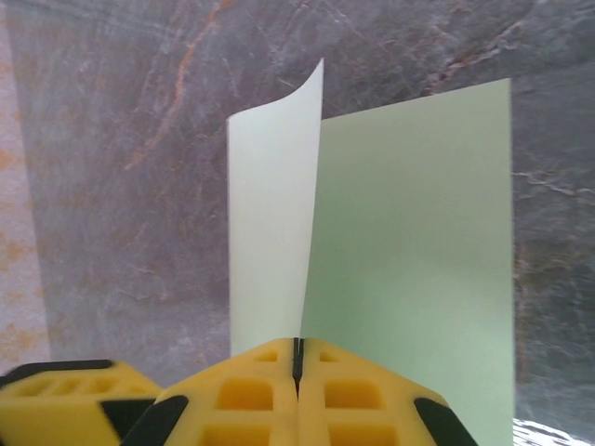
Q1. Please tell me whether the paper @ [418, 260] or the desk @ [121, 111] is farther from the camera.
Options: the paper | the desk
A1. the desk

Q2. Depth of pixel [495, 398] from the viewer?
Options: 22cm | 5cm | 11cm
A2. 11cm

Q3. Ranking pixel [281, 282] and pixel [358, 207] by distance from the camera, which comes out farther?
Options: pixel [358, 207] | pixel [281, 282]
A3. pixel [281, 282]

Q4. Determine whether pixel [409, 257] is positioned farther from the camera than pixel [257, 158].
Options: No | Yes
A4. No

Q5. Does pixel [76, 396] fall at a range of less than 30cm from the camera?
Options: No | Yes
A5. Yes

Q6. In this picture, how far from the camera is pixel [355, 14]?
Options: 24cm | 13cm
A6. 13cm

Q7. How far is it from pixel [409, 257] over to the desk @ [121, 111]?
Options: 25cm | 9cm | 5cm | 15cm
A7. 25cm

